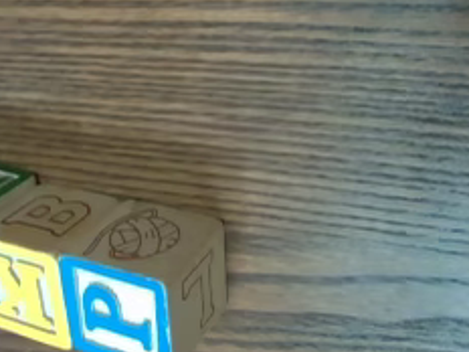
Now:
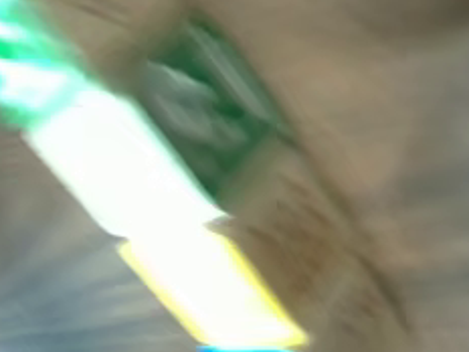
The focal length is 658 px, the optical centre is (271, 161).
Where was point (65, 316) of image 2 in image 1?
out of view
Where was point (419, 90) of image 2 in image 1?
[92, 190]
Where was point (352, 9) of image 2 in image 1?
[63, 131]
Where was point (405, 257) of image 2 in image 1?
hidden
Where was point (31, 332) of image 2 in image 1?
out of view
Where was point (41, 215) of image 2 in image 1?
out of view
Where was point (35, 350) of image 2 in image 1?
out of view
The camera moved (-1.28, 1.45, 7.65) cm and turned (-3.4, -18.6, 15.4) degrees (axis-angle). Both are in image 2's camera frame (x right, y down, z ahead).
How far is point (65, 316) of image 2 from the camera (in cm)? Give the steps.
Same point in image 1: out of view, so can't triangulate
Depth ≈ 26.1 cm
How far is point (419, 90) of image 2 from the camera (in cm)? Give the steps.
Same point in image 1: (92, 190)
Lens distortion: small
Without the rotation = (92, 190) rotated by (3.4, 18.6, -15.4) degrees = (316, 168)
Disparity in x = 316 − 419 = -103 px
Pixels from centre = 316 − 271 = 45 px
Depth = (focal length × move right − pixels from centre × move ahead) / disparity = (658 × (-1.28) − 45 × 7.65) / (-103) = (-842.24 − 344.25) / (-103) = -1186.49 / (-103) = 11.5 cm
